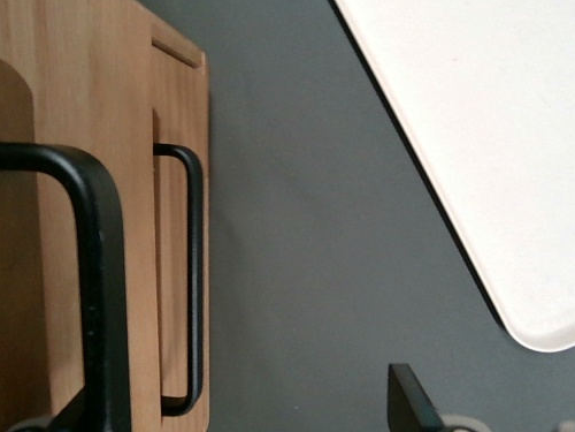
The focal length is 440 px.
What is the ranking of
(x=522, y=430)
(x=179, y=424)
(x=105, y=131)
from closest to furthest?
(x=105, y=131), (x=179, y=424), (x=522, y=430)

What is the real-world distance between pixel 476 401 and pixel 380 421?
0.087m

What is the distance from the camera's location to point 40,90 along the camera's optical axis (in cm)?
15.8

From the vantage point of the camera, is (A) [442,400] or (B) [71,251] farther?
(A) [442,400]

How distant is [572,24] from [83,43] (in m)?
0.345

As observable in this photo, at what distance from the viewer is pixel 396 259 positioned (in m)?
0.382

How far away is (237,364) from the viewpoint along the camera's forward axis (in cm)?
41.6

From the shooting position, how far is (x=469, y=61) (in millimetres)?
350

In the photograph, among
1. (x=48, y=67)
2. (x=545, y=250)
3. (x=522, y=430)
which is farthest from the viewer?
(x=522, y=430)

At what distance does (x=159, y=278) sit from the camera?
10.99 inches

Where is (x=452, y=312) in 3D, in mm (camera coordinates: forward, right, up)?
(381, 142, -83)

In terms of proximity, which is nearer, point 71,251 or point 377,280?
point 71,251

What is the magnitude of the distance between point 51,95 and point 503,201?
33.1cm

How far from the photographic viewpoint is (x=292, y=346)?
0.406m

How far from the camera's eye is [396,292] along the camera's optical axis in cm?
38.5

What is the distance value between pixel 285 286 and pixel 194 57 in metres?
0.208

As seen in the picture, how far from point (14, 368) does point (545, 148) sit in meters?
0.375

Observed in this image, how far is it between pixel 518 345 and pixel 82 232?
1.237ft

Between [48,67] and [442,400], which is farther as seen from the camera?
[442,400]

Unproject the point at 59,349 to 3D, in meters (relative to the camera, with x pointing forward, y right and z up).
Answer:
(0.157, -0.082, -0.048)

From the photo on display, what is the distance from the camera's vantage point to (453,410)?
0.394 m

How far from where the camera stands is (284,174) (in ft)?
1.261

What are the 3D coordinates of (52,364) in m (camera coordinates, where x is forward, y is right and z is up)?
(0.152, -0.082, -0.052)
